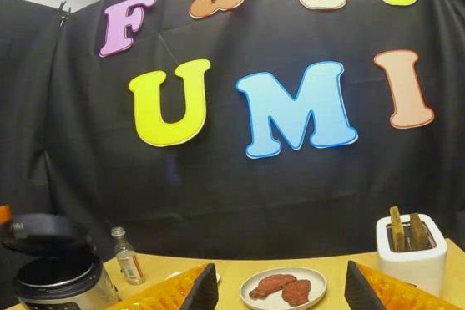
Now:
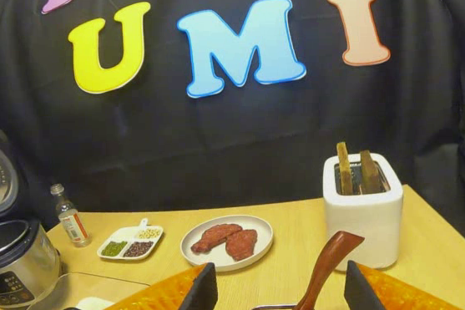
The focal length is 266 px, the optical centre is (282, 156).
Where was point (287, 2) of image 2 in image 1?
[339, 67]
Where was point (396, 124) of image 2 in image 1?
[441, 182]
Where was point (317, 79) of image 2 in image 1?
[367, 142]
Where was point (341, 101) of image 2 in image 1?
[390, 162]
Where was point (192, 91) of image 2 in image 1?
[251, 152]
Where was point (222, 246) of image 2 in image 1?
[278, 294]
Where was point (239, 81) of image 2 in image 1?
[295, 145]
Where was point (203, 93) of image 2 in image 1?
[261, 154]
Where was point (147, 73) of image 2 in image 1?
[208, 131]
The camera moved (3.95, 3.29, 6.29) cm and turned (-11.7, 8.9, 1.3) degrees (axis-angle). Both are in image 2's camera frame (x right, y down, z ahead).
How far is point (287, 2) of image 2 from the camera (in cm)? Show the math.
Same point in image 1: (339, 67)
Lens distortion: too large to triangulate
Estimated depth ≈ 68.4 cm
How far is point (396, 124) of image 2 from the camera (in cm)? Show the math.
Same point in image 1: (441, 182)
Lens distortion: too large to triangulate
Estimated depth ≈ 82.0 cm
